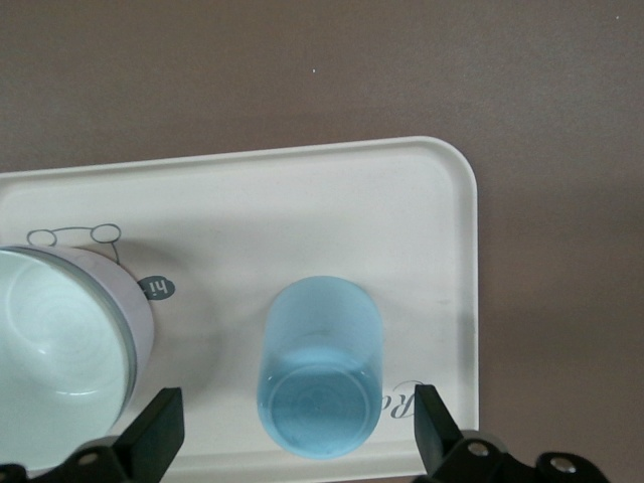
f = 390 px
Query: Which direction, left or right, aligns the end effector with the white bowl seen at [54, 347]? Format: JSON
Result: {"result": "left"}
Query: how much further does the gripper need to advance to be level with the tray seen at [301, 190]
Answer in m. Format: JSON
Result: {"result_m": 0.076}
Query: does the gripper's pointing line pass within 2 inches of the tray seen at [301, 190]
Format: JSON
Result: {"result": false}
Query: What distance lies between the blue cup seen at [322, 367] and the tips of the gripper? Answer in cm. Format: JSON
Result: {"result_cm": 1.5}
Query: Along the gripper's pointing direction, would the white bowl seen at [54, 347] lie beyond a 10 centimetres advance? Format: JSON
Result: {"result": false}
